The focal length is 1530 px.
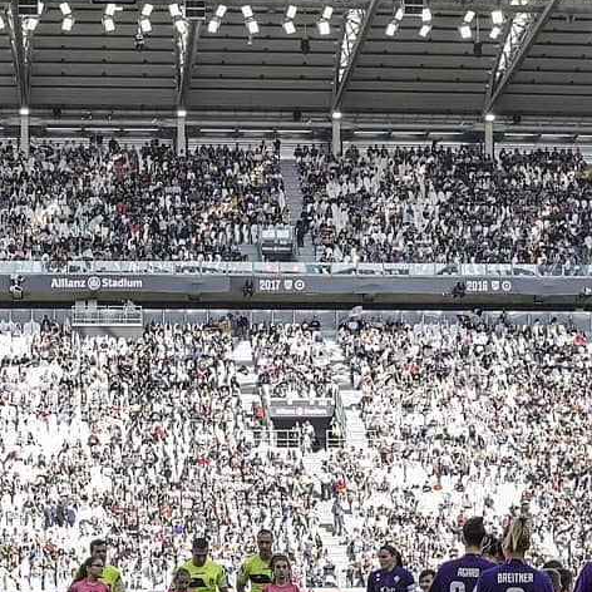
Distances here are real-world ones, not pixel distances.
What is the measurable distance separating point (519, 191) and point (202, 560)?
38.7 meters

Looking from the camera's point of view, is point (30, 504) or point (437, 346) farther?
point (437, 346)

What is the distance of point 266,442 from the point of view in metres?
42.9

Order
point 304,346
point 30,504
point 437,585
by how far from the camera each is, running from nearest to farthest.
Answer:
point 437,585 < point 30,504 < point 304,346

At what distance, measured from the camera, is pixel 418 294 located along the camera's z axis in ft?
161

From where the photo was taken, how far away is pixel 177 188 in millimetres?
50771

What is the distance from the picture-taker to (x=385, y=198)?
5160cm

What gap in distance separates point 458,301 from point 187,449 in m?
12.0

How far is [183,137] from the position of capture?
51.9 metres

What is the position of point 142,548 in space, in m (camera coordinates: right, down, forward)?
(-3.79, 6.24, 37.39)

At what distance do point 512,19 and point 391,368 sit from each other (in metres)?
11.0

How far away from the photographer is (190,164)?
51.6 meters

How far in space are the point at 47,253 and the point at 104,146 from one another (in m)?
5.57

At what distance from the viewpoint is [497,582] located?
9.72 m

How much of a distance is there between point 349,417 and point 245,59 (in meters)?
12.3

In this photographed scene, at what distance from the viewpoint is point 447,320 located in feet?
161

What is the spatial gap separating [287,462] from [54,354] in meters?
8.46

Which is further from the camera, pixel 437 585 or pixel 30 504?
pixel 30 504

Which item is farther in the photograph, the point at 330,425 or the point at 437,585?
the point at 330,425

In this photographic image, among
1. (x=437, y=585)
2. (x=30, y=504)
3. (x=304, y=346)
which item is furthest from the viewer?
(x=304, y=346)

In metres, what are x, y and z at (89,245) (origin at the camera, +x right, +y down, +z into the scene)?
(-6.56, -1.61, 48.54)

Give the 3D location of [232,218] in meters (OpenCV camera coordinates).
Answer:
(-2.08, -2.52, 50.20)

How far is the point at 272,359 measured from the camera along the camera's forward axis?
152ft
